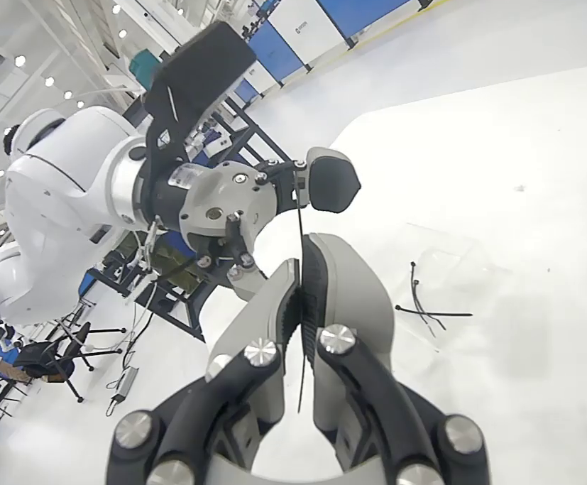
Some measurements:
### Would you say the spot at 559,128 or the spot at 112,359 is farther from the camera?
The spot at 112,359, by depth.

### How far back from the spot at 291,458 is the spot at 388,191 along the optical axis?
The spot at 388,191 sits 7.3 in further back.

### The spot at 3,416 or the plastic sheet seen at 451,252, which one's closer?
The plastic sheet seen at 451,252 is closest.

